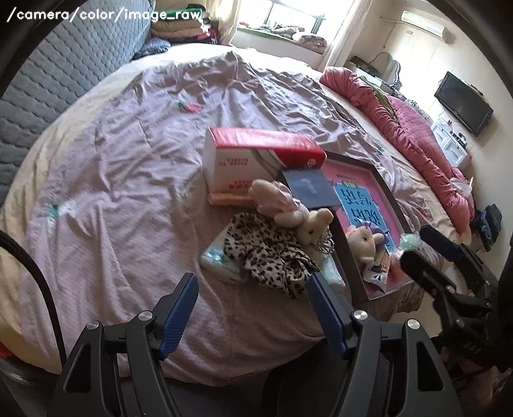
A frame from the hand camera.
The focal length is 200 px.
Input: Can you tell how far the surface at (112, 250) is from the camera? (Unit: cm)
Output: The camera is 18.6 centimeters from the surface at (112, 250).
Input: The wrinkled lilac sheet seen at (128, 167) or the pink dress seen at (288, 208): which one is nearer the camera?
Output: The pink dress is nearer the lens.
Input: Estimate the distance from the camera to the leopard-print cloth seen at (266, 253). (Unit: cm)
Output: The depth is 18.9 centimeters.
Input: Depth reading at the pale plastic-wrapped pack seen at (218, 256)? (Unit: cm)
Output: About 21.1 centimeters from the camera.
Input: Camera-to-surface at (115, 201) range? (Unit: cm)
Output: Roughly 22.1 centimeters from the viewpoint.
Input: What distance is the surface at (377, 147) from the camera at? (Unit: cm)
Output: 59.8 centimeters.
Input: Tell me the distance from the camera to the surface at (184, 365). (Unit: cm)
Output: Roughly 15.5 centimeters.
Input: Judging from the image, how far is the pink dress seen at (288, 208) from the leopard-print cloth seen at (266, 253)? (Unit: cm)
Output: Estimated: 5.2 centimeters.
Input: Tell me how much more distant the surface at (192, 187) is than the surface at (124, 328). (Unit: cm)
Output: Looks like 20.7 centimeters.
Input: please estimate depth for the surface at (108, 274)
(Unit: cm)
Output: About 17.0 centimeters.
